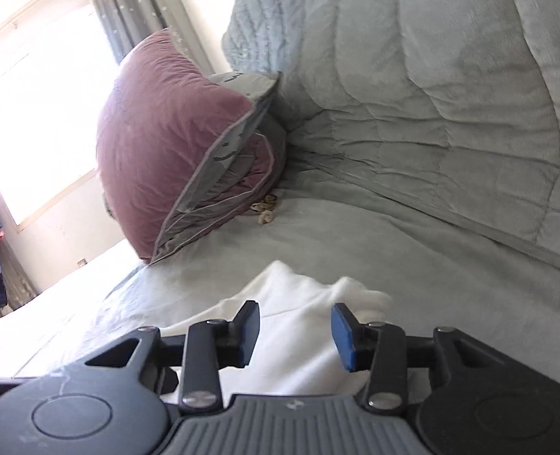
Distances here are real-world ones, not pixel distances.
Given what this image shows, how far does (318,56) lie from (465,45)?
1.004 ft

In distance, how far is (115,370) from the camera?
62 millimetres

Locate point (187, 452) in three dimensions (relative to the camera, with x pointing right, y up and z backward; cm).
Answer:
(-1.6, -3.8, -4.2)

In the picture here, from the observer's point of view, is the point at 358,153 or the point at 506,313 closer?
the point at 506,313

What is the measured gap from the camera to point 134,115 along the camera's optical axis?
0.594 meters

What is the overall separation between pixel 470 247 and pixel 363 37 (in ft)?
0.939

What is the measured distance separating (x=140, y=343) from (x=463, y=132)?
32.0 cm

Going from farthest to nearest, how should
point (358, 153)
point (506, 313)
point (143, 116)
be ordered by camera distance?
point (143, 116), point (358, 153), point (506, 313)

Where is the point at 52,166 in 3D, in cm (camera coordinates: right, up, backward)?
(-191.6, 51.6, -210.8)

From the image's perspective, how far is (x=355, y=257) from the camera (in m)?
0.356

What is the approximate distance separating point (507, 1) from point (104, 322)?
2.527ft

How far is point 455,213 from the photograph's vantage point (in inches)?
11.64

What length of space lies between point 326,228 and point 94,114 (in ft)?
8.247

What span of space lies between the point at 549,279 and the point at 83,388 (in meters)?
0.281

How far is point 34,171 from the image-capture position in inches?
81.07

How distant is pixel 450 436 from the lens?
0.040 metres

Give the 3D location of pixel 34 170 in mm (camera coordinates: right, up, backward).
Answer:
(-2102, 489, -2058)

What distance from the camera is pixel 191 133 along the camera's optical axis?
21.04 inches

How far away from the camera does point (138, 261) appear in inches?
34.02

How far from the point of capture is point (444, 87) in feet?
0.844

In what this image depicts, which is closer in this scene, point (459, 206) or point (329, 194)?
point (459, 206)

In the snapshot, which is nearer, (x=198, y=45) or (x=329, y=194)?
(x=329, y=194)

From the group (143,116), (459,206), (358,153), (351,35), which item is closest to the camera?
(459,206)
